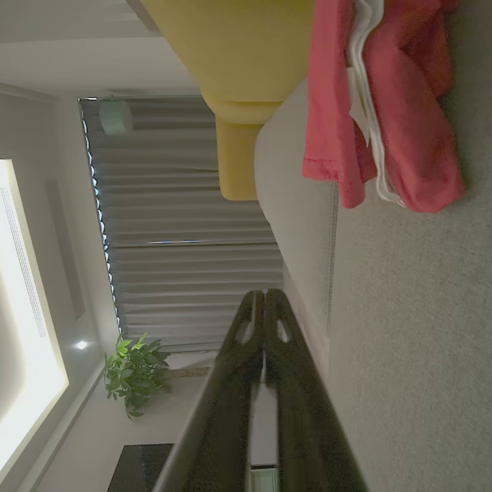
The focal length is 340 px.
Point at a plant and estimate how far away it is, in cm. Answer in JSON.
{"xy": [138, 366], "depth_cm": 353.9}
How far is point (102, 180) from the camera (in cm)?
359.6
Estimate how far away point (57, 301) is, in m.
3.352
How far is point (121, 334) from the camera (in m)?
4.185
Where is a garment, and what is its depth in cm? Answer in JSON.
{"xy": [408, 63], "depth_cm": 15.3}
